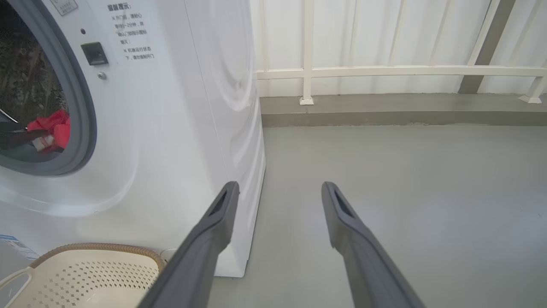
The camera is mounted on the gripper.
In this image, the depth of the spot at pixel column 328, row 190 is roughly 10.1 centimeters.
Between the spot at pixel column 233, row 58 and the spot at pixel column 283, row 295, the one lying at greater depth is the spot at pixel column 283, row 295.
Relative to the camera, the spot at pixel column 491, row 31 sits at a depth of 95.0 centimeters.
